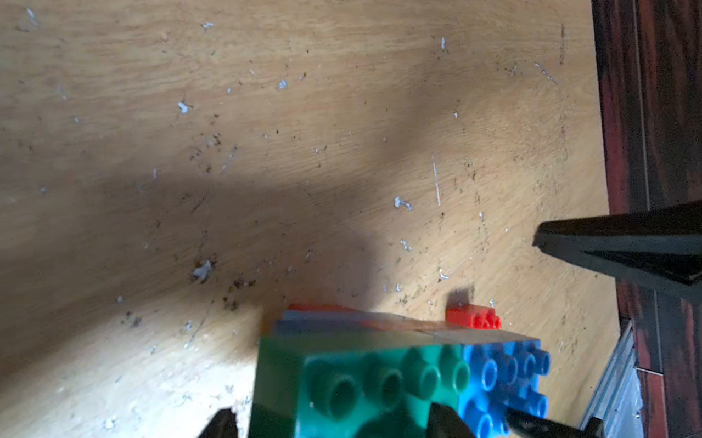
Q: Can you measure the spot at [432, 17] to the spot at [284, 45]? In centimetres, please.
A: Roughly 12.6 cm.
Q: Could you estimate how much farther the spot at [443, 123] is from the camera than the spot at [290, 410]? In centimetres, please.
A: Roughly 17.1 cm.
Q: I wonder if the spot at [432, 17] is further away from the camera than the spot at [284, 45].
A: Yes.
Q: So how far away from us is the spot at [281, 101] in this picture? In centimetres, please.
A: Roughly 16.1 cm.
Q: Let me know whether the spot at [577, 346] is farther from the camera than 20 cm.
A: Yes.
Q: Range to the spot at [455, 262]? In centimetres, please.
A: Roughly 26.4 cm.
Q: Using depth, how far is the spot at [290, 410] from the spot at [281, 101]? In centimetres, please.
A: Roughly 12.1 cm.
